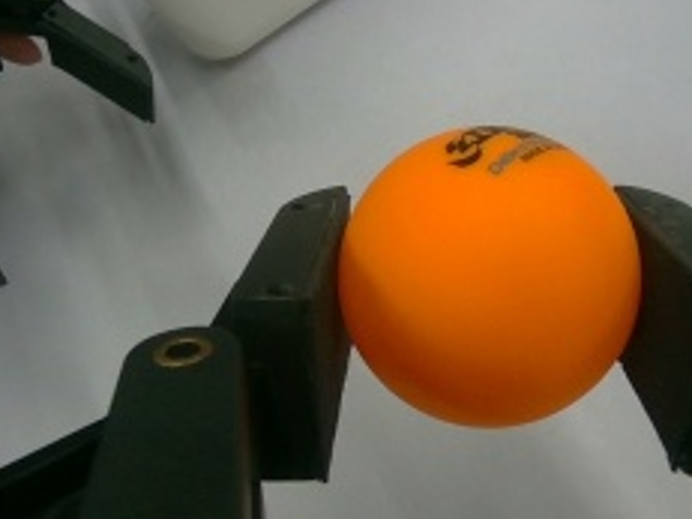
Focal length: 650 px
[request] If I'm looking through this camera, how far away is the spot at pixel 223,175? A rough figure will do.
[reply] around 26 cm
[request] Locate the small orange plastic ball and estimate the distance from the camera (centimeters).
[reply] 489,280, 8 cm
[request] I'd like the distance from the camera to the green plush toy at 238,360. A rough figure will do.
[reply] This image doesn't seem to have a green plush toy in it.
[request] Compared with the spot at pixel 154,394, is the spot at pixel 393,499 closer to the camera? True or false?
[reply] false
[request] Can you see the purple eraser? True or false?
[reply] false
